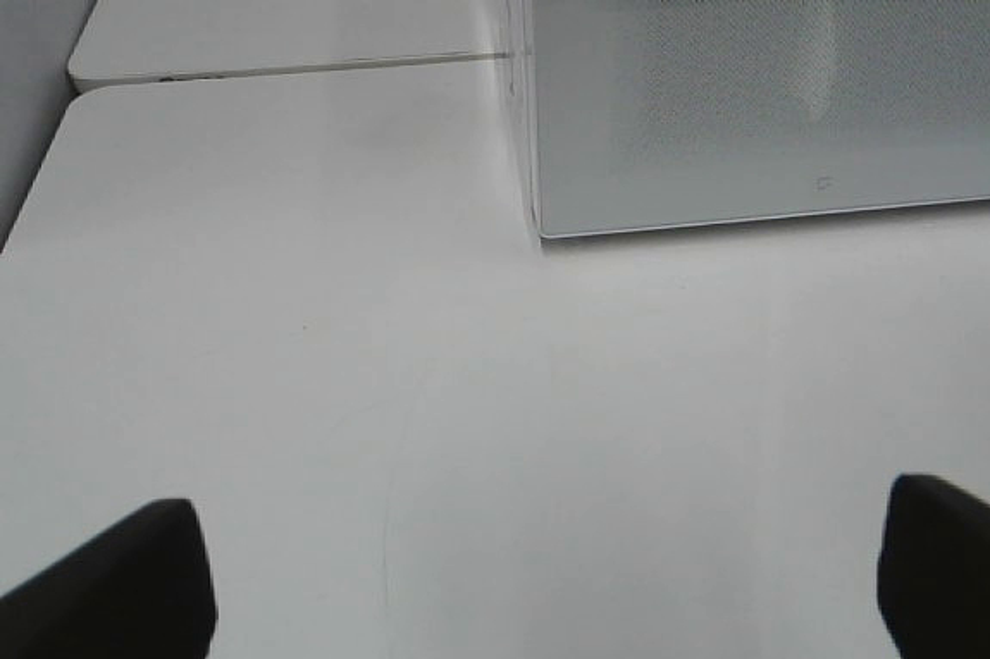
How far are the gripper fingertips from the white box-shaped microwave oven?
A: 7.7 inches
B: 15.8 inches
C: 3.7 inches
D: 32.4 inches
B: 15.8 inches

